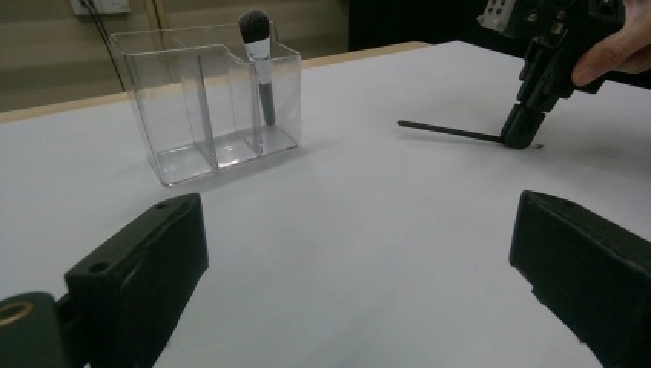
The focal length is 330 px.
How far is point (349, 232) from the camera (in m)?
0.229
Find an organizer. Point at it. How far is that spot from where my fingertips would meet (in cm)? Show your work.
Where the fingertips would meet: at (354, 206), depth ≈ 11.4 cm
Organizer: at (188, 74), depth ≈ 22.3 cm
Ahead = object depth - fingertip depth = 22.3 - 11.4 = 10.9 cm
Right of the fingertips ≈ -10.2 cm
Down from the fingertips ≈ -8.2 cm
Straight-line distance = √(ahead² + right² + down²) = √(10.9² + (-10.2)² + (-8.2)²) = 17.0 cm
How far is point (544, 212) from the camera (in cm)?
7.9
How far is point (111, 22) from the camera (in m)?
1.189
